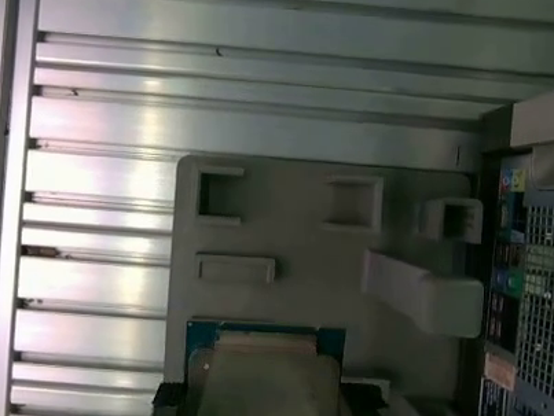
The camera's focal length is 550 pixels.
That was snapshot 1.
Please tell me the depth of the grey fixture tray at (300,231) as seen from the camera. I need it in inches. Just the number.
15.8
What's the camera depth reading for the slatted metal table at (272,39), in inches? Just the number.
15.9
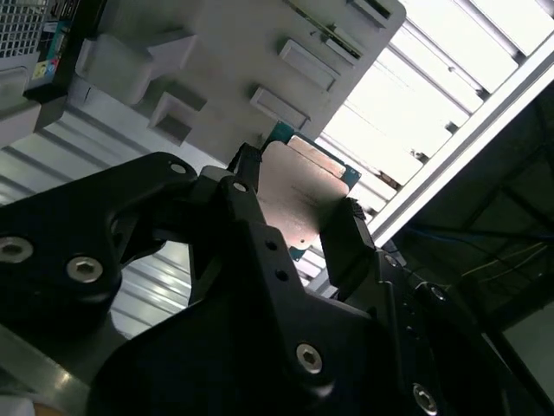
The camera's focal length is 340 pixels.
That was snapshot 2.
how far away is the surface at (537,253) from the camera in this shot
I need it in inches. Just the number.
54.5
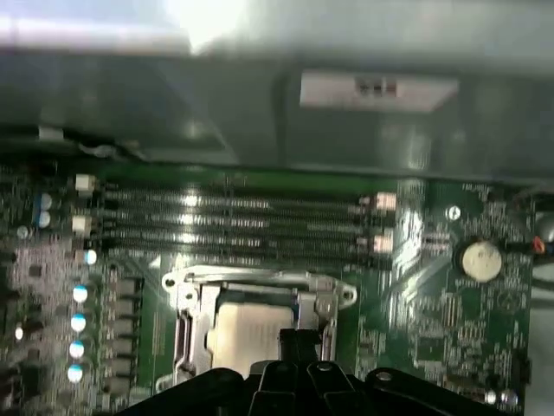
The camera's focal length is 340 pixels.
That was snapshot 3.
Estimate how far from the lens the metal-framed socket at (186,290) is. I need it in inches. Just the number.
7.1
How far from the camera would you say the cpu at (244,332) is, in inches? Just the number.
6.9
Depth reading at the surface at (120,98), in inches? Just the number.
3.7
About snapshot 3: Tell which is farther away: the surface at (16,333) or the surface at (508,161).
surface at (16,333)
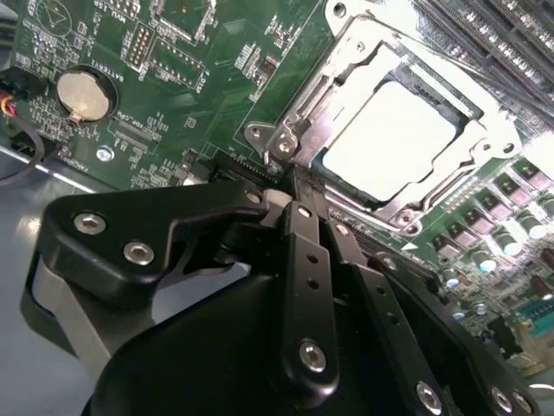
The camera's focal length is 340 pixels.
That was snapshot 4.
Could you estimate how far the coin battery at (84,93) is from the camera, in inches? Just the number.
5.3
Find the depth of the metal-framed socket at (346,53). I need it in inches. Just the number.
4.9
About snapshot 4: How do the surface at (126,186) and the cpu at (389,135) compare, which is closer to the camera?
cpu at (389,135)
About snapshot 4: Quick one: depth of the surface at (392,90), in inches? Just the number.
5.1
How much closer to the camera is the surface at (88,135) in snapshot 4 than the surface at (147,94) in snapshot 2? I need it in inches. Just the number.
6.7
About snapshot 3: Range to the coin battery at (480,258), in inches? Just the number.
6.9
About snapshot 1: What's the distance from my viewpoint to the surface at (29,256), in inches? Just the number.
15.4
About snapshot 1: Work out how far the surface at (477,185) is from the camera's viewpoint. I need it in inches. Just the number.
16.4
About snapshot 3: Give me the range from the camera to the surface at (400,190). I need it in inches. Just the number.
7.1
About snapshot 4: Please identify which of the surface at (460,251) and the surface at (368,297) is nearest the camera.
surface at (368,297)
